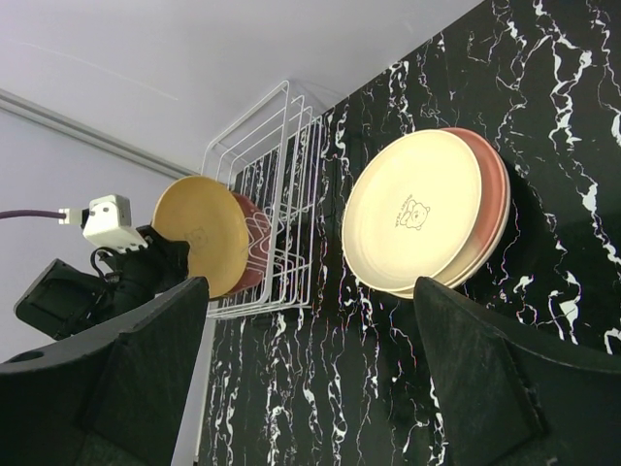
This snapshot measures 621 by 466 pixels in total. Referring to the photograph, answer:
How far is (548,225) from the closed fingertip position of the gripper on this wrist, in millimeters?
338

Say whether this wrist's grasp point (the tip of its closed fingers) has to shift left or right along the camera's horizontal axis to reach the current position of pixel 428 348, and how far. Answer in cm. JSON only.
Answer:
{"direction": "right", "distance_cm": 4.2}

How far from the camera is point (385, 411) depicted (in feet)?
1.510

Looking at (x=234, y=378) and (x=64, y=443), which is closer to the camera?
(x=64, y=443)

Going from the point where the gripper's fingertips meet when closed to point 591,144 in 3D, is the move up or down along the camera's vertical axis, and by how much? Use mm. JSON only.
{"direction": "up", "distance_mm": 112}

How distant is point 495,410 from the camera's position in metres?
0.084

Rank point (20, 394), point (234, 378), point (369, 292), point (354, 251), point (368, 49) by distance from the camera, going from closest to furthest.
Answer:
1. point (20, 394)
2. point (354, 251)
3. point (369, 292)
4. point (368, 49)
5. point (234, 378)

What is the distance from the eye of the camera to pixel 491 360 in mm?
86

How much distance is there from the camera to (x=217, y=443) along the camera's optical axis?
70.2 cm

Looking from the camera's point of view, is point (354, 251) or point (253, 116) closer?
point (354, 251)

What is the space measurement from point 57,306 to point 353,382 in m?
0.364

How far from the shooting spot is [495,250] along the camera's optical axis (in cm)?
41.8

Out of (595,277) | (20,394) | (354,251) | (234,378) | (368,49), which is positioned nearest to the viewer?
(20,394)

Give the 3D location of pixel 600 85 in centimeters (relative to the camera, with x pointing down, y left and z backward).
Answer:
(-15.5, -29.4, -38.6)

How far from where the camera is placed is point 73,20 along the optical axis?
0.584 meters

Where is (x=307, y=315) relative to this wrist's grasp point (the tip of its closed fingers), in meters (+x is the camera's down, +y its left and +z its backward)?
(0.108, 0.010, -0.472)

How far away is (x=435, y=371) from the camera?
0.126 metres

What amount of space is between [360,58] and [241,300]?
50.6cm

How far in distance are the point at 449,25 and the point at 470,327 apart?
0.610 m

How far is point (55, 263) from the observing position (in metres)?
0.404

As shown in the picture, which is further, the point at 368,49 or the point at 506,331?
the point at 368,49

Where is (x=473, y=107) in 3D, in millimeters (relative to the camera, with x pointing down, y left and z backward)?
(-171, -209, -497)

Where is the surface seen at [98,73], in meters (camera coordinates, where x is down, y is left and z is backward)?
(-0.296, 0.390, -0.680)

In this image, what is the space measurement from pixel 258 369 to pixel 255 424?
0.294 feet

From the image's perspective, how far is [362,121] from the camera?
2.173 feet

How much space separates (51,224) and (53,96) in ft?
0.823

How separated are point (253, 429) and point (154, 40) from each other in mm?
663
